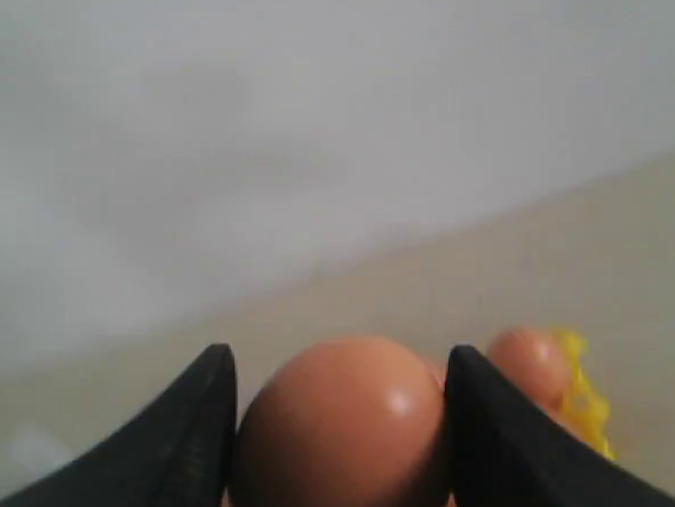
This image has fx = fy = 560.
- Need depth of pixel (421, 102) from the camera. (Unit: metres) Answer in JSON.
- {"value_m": 0.443}
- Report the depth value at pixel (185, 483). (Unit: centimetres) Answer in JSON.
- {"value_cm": 8.7}
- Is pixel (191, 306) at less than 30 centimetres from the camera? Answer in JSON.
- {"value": false}
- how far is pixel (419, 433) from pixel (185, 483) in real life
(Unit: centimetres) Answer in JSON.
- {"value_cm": 3.8}
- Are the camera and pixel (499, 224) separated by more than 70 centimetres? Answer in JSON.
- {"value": false}
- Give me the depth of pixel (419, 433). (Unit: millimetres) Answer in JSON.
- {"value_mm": 97}
